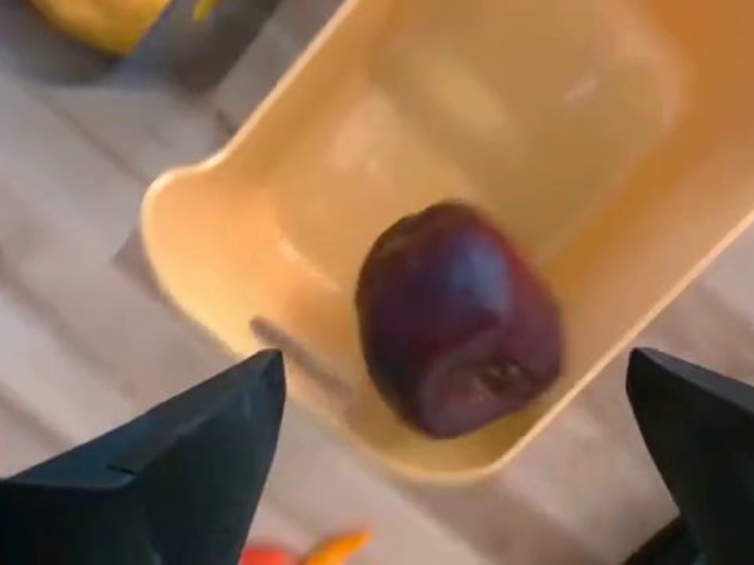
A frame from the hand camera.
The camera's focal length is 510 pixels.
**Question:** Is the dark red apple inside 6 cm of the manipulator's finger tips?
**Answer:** yes

